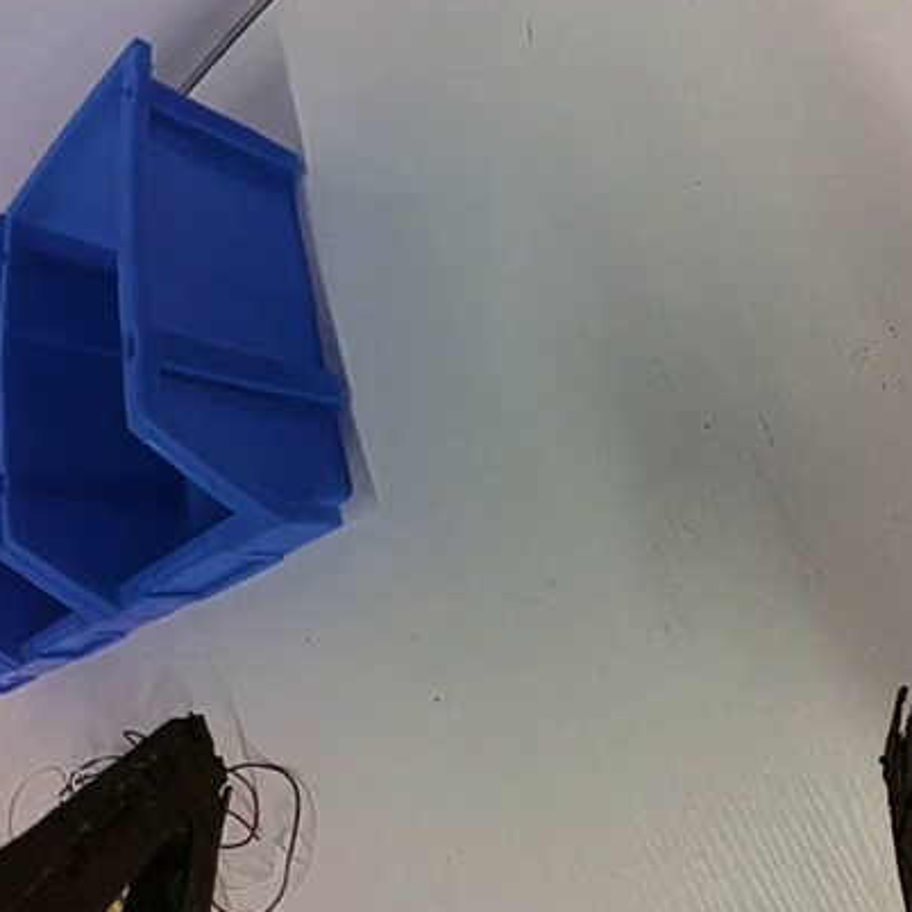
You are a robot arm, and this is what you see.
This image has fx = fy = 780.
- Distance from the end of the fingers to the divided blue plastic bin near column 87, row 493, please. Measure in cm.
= 34.5
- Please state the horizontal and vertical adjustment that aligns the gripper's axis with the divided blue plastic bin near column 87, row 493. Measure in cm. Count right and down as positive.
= (-23.5, 11.8)
